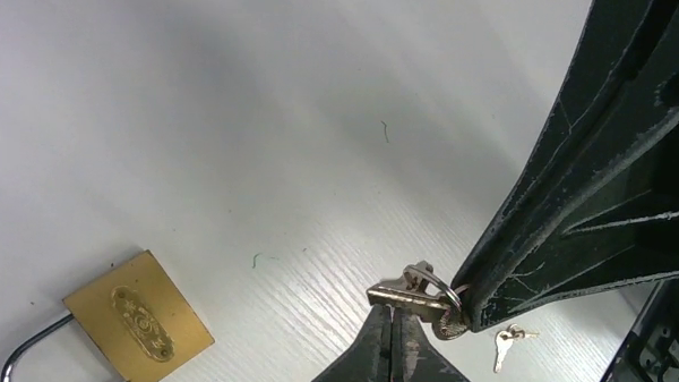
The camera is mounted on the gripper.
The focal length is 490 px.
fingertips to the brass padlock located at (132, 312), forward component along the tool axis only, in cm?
6.6
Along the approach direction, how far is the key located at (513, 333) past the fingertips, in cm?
12.8
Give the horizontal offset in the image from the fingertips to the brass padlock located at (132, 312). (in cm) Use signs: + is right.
-14.5
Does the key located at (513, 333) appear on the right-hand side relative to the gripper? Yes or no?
yes
